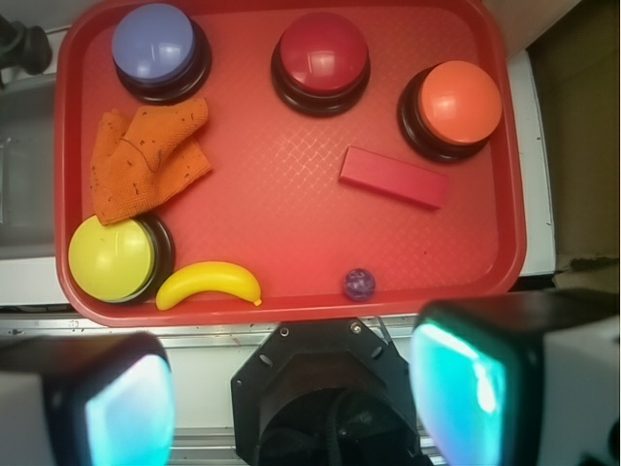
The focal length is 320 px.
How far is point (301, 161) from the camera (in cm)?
28.6
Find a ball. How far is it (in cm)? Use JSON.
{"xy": [359, 284], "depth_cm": 26.1}
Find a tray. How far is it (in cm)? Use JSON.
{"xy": [290, 184], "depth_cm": 28.6}
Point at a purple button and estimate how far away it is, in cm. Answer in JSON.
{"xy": [155, 44], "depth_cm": 25.7}
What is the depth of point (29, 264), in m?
0.288
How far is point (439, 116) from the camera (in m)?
0.257
